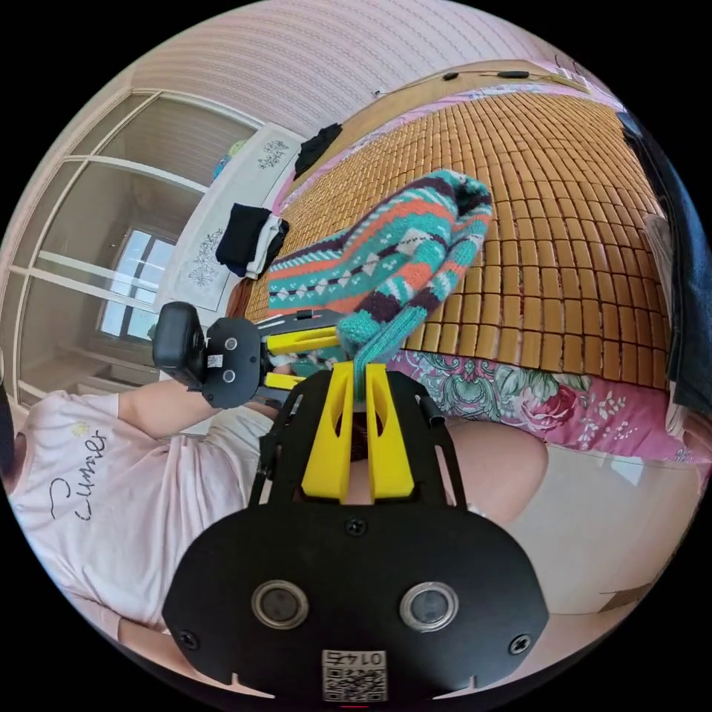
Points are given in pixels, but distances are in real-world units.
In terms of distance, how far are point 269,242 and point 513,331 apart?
100.8 centimetres

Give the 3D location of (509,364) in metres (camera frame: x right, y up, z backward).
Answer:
(0.174, -0.003, -0.199)

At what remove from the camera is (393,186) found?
411 millimetres

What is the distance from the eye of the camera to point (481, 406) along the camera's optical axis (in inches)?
9.07

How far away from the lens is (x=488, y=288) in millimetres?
226

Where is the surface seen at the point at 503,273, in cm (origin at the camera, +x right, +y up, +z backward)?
(18.9, 11.4, -21.3)

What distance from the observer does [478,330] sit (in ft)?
0.756

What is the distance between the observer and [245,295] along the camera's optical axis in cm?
95.8

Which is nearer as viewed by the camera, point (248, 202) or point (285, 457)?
point (285, 457)

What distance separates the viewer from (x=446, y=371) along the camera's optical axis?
25.6 centimetres

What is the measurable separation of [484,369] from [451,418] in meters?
0.091

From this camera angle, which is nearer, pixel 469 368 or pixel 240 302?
pixel 469 368

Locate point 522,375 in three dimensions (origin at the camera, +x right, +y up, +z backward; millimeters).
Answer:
(184, -15, -188)

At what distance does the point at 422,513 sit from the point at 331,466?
0.108ft

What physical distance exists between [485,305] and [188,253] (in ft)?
5.550

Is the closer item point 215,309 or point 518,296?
point 518,296

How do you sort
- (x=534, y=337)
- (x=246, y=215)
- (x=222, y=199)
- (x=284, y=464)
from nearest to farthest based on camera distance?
(x=284, y=464), (x=534, y=337), (x=246, y=215), (x=222, y=199)

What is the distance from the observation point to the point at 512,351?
196mm

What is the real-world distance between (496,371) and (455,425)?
0.090m

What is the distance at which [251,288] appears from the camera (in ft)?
3.211

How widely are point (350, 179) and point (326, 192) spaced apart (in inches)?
5.96

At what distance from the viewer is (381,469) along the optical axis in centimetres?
6.4

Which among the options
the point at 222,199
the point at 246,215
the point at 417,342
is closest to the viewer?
the point at 417,342
